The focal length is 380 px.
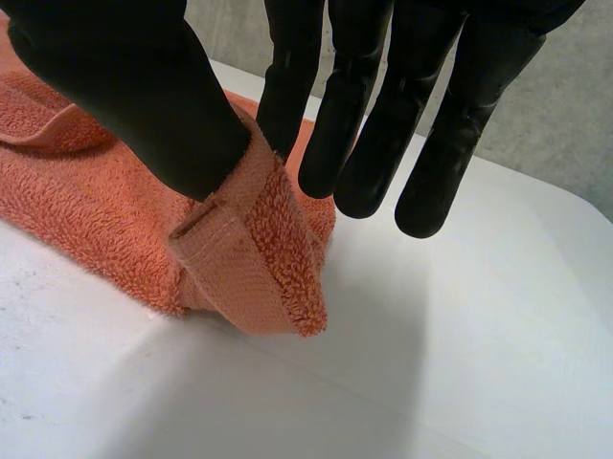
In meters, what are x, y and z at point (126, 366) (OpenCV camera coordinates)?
(-0.056, 0.045, 0.120)

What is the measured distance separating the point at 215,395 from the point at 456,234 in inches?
8.68

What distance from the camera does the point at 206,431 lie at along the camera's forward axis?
110 millimetres

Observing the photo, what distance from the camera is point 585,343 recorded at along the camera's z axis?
206mm

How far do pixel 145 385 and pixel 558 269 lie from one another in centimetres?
29.7

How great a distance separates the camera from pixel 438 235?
0.271 metres

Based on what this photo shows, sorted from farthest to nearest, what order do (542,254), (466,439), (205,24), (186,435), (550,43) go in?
(205,24), (550,43), (542,254), (466,439), (186,435)

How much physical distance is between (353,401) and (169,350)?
67mm

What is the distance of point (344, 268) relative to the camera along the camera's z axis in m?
0.203

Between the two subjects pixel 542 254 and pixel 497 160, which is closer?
pixel 542 254

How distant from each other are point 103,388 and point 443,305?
0.522ft

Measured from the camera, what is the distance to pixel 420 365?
156 millimetres

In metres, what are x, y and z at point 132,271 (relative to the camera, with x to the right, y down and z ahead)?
(-0.067, 0.018, 0.149)

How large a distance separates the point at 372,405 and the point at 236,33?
2.113 ft

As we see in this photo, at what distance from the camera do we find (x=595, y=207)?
1.732 ft

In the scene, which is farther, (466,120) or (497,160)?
(497,160)

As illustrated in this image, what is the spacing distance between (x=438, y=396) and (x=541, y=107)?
0.547m

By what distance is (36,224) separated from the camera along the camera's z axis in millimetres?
159

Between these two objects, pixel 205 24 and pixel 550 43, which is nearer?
pixel 550 43

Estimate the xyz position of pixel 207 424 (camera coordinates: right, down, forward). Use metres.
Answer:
(-0.029, 0.059, 0.112)

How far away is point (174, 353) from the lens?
12.9cm

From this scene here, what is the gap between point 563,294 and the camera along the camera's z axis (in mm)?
250

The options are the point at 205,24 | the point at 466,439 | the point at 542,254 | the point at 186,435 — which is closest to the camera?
the point at 186,435
